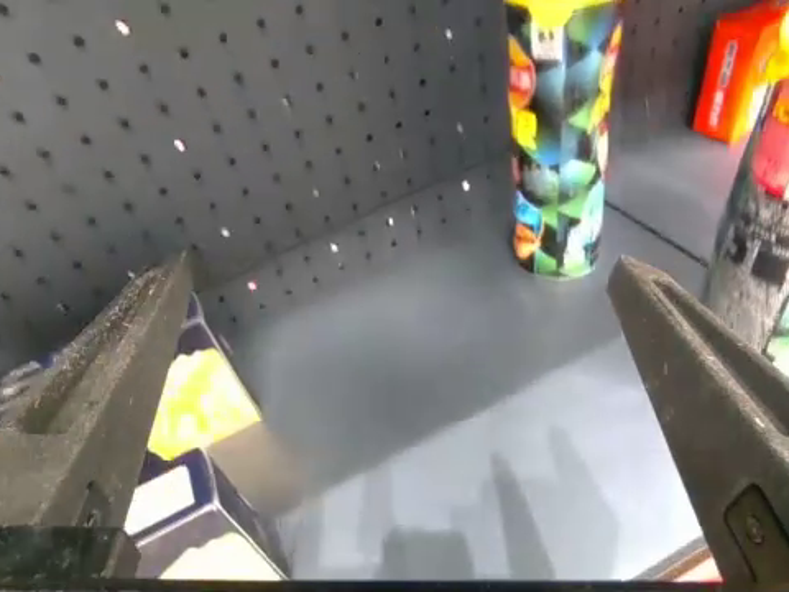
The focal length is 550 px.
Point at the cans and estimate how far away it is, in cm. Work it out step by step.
Location: (561, 140)
Edges: (513, 138), (609, 138)
Size in pixels = 609 − 513 = 96 px
True size ≈ 5.9 cm
Depth = focal length × true size / size in pixels = 550 × 5.9 / 96 = 33.8 cm
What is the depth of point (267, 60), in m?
0.333
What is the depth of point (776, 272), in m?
0.237
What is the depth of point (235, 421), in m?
0.367
